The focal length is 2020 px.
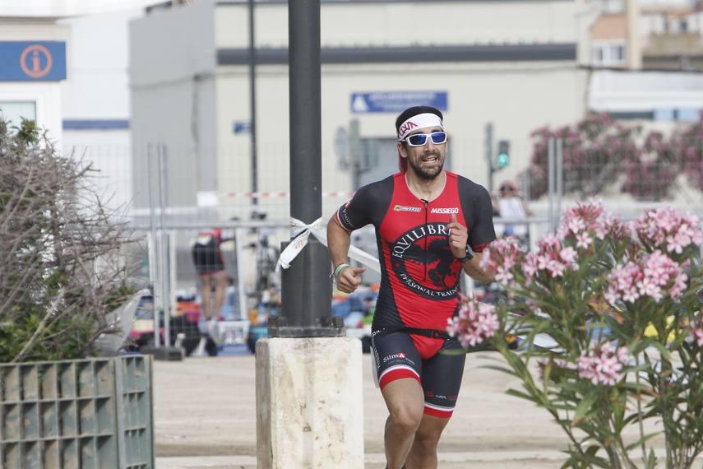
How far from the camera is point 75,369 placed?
17.8 ft

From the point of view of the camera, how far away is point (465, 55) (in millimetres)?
64068

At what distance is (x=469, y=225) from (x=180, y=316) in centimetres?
1901

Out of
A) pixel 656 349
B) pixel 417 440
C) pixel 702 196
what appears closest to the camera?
pixel 656 349

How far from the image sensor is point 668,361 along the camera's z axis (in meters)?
5.06

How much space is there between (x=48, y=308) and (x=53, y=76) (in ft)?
36.8

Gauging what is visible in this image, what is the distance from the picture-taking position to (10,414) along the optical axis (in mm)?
5290

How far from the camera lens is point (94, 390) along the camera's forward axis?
5.47 meters

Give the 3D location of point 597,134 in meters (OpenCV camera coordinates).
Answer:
(7.60, -3.09, 62.41)

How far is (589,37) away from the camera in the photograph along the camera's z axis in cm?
6518

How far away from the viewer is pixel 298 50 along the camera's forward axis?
10.1m

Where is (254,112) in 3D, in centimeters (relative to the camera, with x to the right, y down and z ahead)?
(-262, -330, 5499)

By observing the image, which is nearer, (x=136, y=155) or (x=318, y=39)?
(x=318, y=39)

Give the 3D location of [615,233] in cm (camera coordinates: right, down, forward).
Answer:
(70, 0, 537)

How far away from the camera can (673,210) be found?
5310 mm

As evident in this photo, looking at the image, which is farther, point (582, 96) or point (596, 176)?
point (582, 96)

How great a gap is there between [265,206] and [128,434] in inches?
1106

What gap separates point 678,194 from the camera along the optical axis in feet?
166

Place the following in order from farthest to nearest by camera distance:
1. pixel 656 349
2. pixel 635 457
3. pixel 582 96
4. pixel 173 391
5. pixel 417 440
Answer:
pixel 582 96 → pixel 173 391 → pixel 635 457 → pixel 417 440 → pixel 656 349

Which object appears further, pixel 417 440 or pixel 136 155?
pixel 136 155

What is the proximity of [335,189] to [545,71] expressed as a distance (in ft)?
42.2

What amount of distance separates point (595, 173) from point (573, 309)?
32708 millimetres

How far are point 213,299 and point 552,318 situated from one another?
2263 cm
